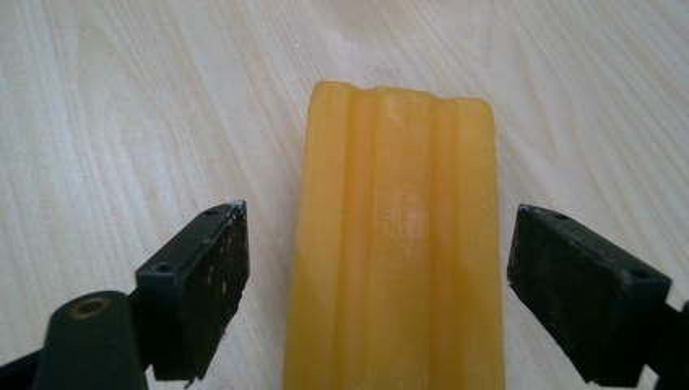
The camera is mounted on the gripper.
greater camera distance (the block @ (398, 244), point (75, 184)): point (75, 184)
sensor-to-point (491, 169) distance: 0.13m
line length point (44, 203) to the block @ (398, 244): 0.14m
